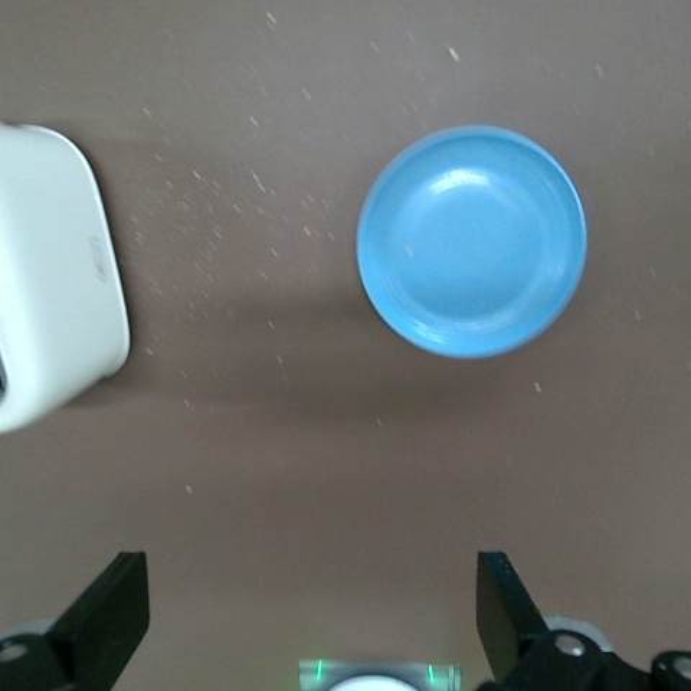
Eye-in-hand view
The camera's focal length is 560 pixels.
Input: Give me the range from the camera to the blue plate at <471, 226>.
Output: About 500 mm
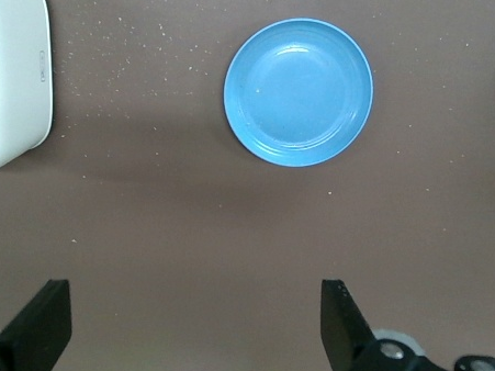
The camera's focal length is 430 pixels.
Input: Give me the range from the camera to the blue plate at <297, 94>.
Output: About 580 mm
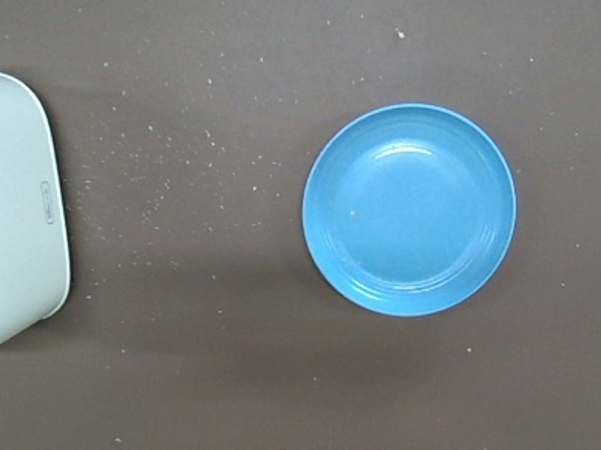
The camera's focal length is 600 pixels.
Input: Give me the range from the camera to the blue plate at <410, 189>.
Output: About 568 mm
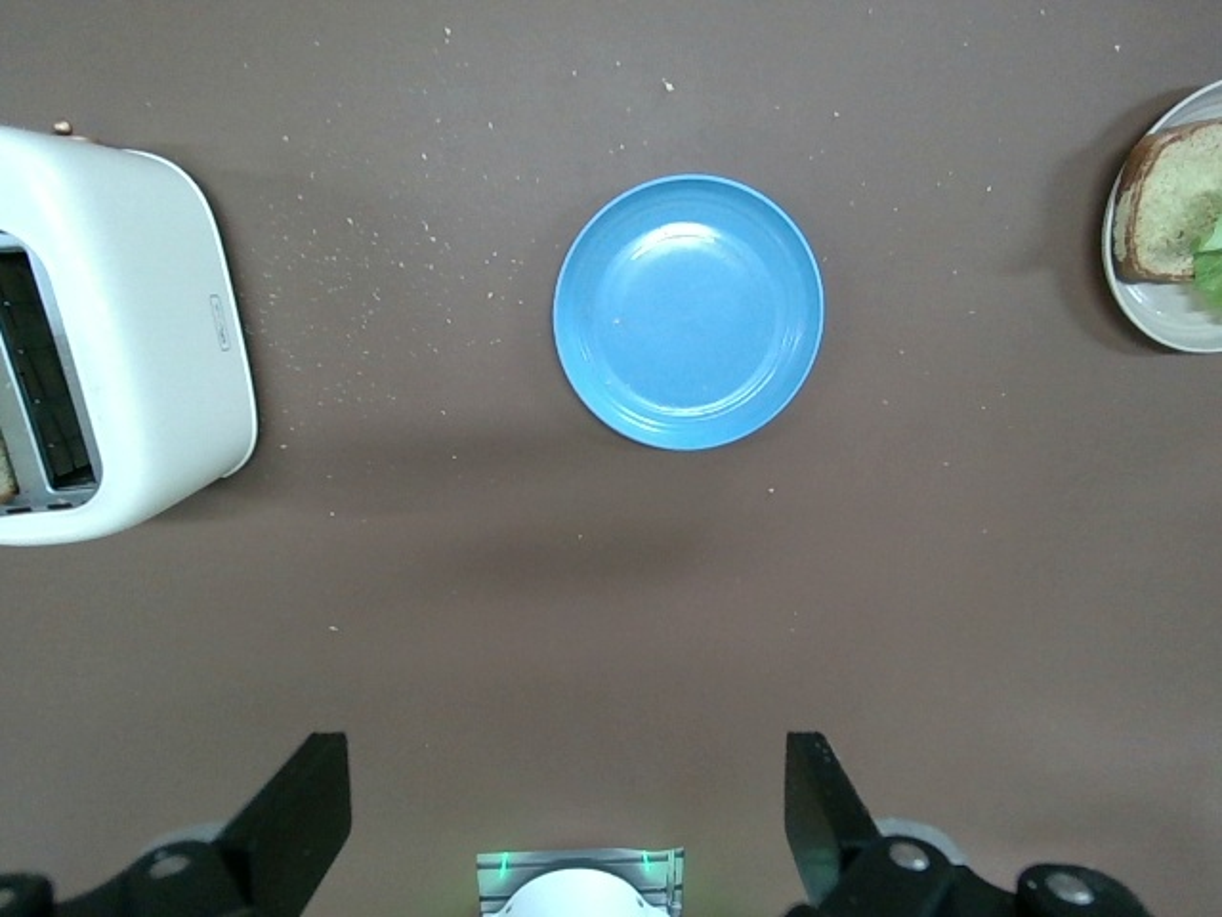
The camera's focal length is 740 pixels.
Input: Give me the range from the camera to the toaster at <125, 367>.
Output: About 397 mm
